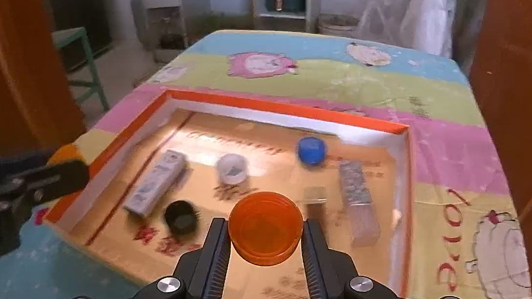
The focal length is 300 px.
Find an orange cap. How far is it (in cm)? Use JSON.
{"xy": [264, 223], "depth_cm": 12.0}
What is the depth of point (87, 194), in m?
0.261
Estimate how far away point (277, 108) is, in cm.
33.2
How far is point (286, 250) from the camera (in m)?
0.115
